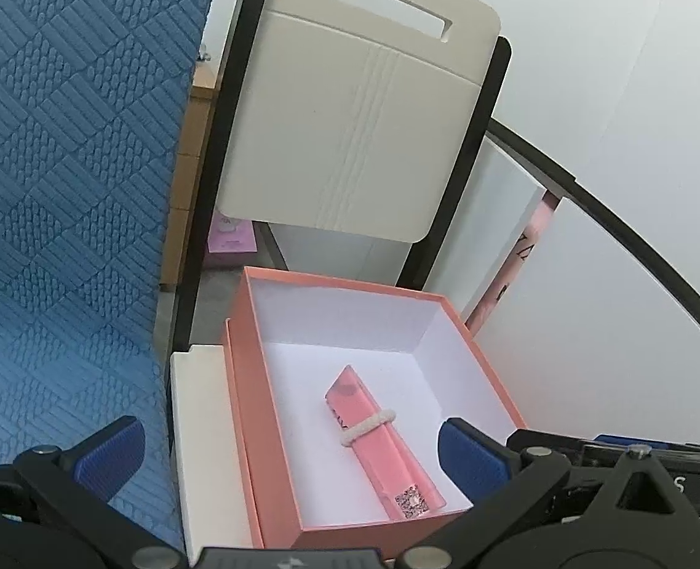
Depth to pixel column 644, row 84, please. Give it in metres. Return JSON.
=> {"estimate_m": 0.445}
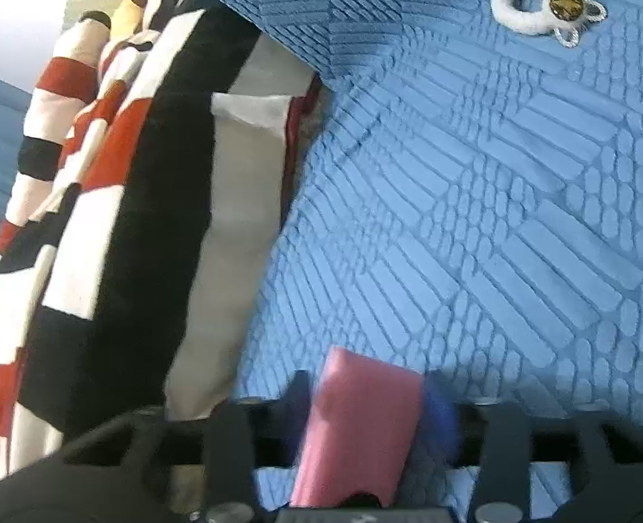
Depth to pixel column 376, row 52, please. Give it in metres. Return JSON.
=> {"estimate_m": 0.359}
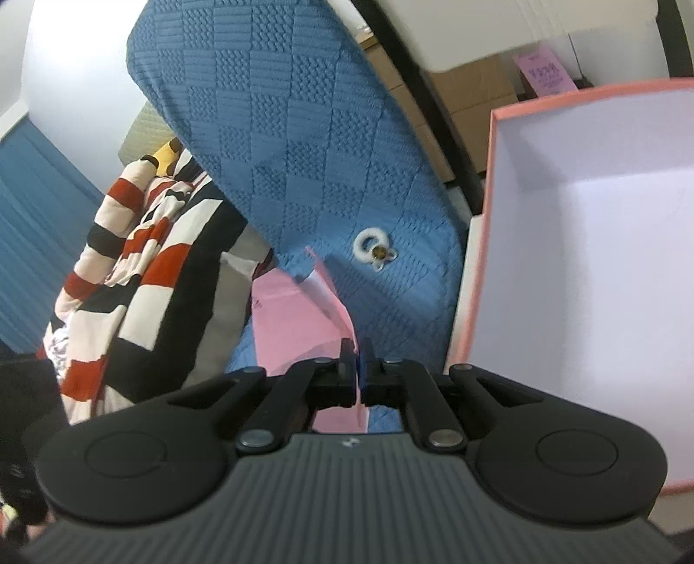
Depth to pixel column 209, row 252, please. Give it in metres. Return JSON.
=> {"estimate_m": 0.522}
